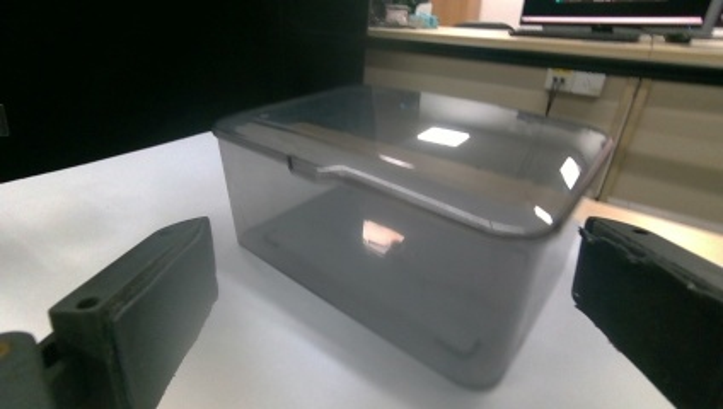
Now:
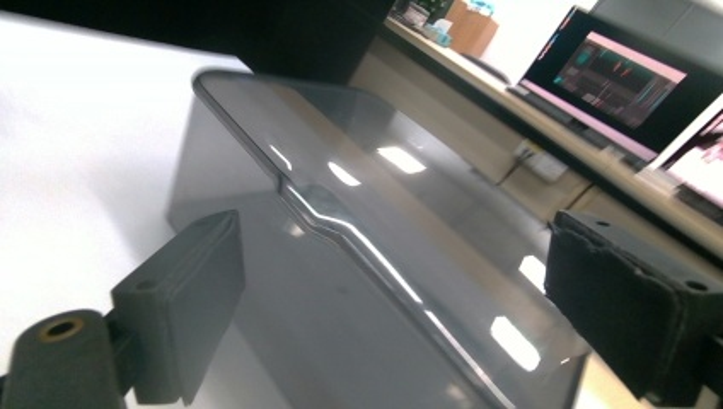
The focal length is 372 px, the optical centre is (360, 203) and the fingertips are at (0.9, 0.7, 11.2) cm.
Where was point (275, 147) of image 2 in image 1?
[281, 142]
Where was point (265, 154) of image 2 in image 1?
[273, 150]
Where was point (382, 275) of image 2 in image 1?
[387, 190]
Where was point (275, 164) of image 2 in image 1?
[283, 152]
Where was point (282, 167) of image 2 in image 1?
[289, 152]
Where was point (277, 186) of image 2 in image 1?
[289, 166]
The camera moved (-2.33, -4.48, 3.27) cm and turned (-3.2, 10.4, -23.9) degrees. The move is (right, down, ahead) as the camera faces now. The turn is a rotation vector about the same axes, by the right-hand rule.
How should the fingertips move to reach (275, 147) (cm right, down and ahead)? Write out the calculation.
Match in image 1: (281, 142)
Lens distortion: small
Without the rotation = (281, 142) rotated by (3.2, -10.4, 23.9) degrees = (246, 74)
Shift in y = 74 − 147 = -73 px
Pixels from centre = 74 − 203 = -129 px
Depth = (focal length × move down − pixels from centre × move ahead) / shift = (372 × (-4.48) − (-129) × 3.27) / (-73) = (-1666.56 − (-421.83)) / (-73) = -1244.73 / (-73) = 17.1 cm
Right of the camera = (x − centre x) × depth / focal length = (275 − 360) × 17.1 / 372 = -3.9 cm
Down from the camera = (y − centre y) × depth / focal length = (147 − 203) × 17.1 / 372 = -2.6 cm
Offset = (right, down, depth) − fingertips = (-3.9, -2.6, 17.1) − (0.9, 0.7, 11.2) = (-4.8, -3.3, 5.9) cm
Between the fingers? no
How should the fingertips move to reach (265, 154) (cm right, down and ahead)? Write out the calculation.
Match in image 1: (273, 150)
Lens distortion: small
Without the rotation = (273, 150) rotated by (3.2, -10.4, 23.9) degrees = (235, 78)
Shift in y = 78 − 154 = -76 px
Pixels from centre = 78 − 203 = -125 px
Depth = (focal length × move down − pixels from centre × move ahead) / shift = (372 × (-4.48) − (-125) × 3.27) / (-76) = (-1666.56 − (-408.75)) / (-76) = -1257.81 / (-76) = 16.6 cm
Right of the camera = (x − centre x) × depth / focal length = (265 − 360) × 16.6 / 372 = -4.2 cm
Down from the camera = (y − centre y) × depth / focal length = (154 − 203) × 16.6 / 372 = -2.2 cm
Offset = (right, down, depth) − fingertips = (-4.2, -2.2, 16.6) − (0.9, 0.7, 11.2) = (-5.1, -2.9, 5.4) cm
Between the fingers? no
